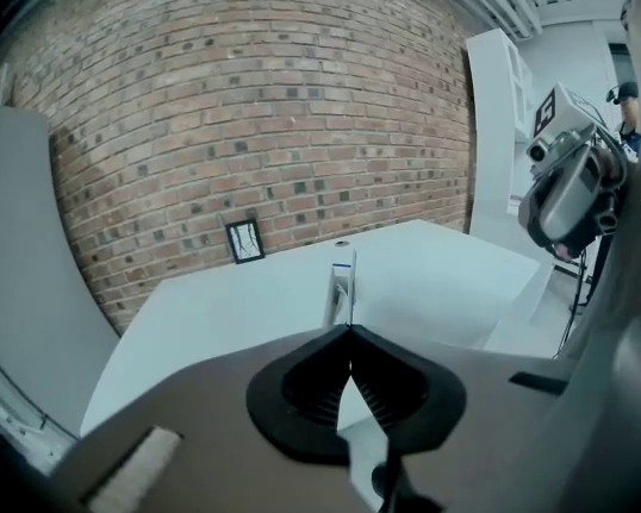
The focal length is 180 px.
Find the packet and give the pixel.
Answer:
[341, 286]

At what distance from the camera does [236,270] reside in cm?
62.6

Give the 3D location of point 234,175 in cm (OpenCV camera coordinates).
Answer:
(-30.7, -27.3, 57.1)

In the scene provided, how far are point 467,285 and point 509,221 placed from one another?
874 millimetres

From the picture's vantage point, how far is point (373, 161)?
694 millimetres

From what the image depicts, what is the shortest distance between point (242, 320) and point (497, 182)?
54.79 inches

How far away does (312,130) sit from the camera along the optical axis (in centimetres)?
57.9

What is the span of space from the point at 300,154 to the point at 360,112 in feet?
1.03

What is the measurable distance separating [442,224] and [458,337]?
95.7 cm

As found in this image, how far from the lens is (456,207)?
3.192 ft

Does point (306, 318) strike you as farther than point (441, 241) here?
No

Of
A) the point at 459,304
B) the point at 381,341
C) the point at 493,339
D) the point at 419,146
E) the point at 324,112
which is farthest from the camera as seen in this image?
the point at 419,146

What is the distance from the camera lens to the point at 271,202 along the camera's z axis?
64.8cm

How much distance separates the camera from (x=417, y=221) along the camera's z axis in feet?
2.68

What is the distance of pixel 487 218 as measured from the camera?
84.9 centimetres

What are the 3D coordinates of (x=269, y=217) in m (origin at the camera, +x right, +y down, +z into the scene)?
(-0.193, -0.146, 0.668)

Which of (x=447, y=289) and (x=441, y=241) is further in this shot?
(x=441, y=241)

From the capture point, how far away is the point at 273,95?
48.9 centimetres
